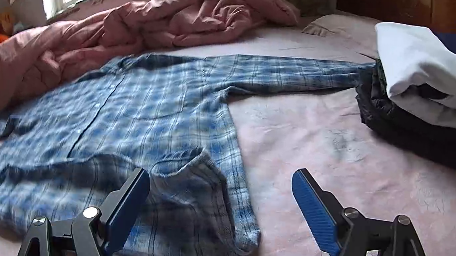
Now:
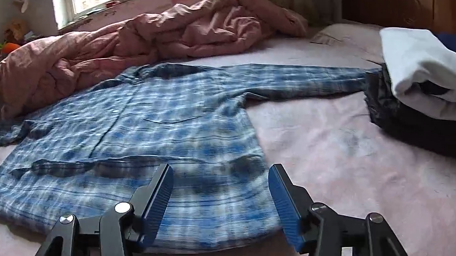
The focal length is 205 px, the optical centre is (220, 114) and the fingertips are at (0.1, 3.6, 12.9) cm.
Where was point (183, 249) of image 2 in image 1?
out of view
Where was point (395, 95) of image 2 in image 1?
[390, 97]
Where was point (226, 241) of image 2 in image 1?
out of view
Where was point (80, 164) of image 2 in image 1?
[58, 164]
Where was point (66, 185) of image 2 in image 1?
[44, 186]
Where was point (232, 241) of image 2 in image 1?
out of view
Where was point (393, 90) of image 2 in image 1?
[388, 92]
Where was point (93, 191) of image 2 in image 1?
[69, 193]
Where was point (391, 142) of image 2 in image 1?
[383, 146]
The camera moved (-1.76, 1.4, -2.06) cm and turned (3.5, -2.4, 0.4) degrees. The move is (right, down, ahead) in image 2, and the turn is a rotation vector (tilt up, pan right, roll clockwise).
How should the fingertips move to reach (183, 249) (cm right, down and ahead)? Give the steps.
Match in image 1: out of view, so can't triangulate
Estimated depth ≈ 15.0 cm
Right of the camera ≈ -3.2 cm
Down from the camera ≈ 11.9 cm
From the fingertips = (right, down, depth) − fingertips = (-3.2, 11.9, 15.0) − (0.1, 3.6, 12.9) = (-3.3, 8.3, 2.1) cm
Would the fingertips close on that exact spot? no
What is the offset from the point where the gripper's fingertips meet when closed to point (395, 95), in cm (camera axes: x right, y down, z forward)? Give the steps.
Match in image 1: (390, 97)
Lens distortion: large, but it has little effect on this depth
Corrected for the turn = (390, 97) rotated by (-3.5, 2.4, -0.4) degrees = (404, 108)
Shift in y = 108 − 95 = 13 px
Pixels from centre = 108 − 114 = -6 px
Depth = (focal length × move down − pixels from centre × move ahead) ÷ shift = (205 × 1.4 − (-6) × (-2.06)) ÷ 13 = (287 − 12.36) ÷ 13 = 274.64 ÷ 13 = 21.1 cm
Right of the camera ≈ 25.0 cm
Down from the camera ≈ -2.7 cm
From the fingertips = (right, down, depth) − fingertips = (25.0, -2.7, 21.1) − (0.1, 3.6, 12.9) = (24.9, -6.3, 8.2) cm
Would the fingertips close on that exact spot? no
